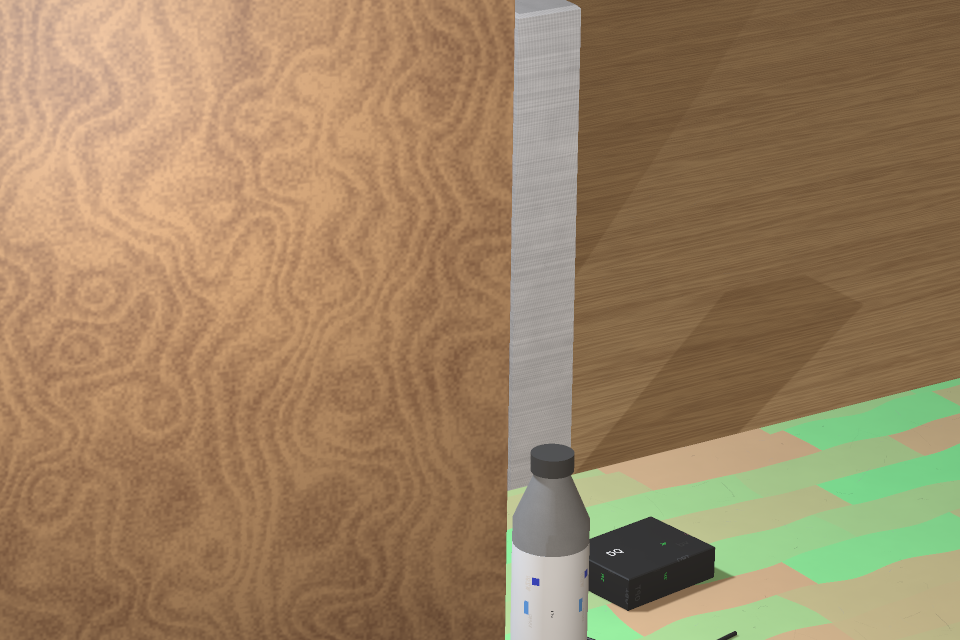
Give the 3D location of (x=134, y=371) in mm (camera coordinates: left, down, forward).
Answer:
(190, 28, 1756)

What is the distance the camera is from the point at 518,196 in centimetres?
344.9

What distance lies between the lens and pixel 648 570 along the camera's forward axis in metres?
2.32

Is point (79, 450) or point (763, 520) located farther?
point (763, 520)

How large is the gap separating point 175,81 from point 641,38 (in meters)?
4.15

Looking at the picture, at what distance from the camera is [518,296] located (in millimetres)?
3493

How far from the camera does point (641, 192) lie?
502.3 cm

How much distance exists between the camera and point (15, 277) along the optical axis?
5.619 feet

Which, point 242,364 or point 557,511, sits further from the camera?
point 557,511

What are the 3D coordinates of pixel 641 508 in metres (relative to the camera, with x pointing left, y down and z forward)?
(-0.125, 0.146, 2.481)

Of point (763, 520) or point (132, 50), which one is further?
point (763, 520)

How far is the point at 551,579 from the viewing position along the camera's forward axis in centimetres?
218.2

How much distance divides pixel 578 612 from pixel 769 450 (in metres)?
0.43

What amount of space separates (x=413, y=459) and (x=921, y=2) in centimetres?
436.3

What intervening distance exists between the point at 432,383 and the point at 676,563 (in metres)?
0.56

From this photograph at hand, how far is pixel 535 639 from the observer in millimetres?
2201

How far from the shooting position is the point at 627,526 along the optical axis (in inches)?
94.09
